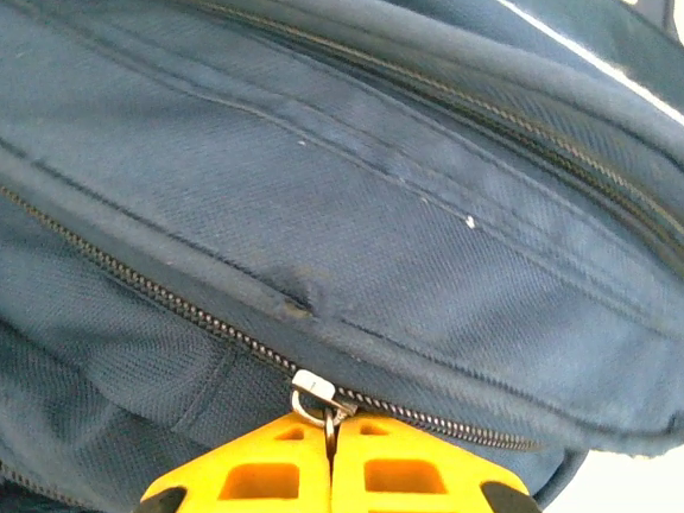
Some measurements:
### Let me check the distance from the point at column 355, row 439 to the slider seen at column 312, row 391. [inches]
0.4 inches

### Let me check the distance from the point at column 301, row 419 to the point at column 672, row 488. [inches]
12.1 inches

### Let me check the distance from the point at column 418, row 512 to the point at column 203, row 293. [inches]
2.0 inches

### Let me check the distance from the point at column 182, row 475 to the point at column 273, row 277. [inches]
1.4 inches

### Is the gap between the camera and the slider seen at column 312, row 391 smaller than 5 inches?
yes

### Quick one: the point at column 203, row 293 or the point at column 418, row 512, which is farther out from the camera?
the point at column 203, row 293

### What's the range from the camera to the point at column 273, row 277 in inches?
3.4 inches

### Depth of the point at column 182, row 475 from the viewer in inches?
2.6 inches

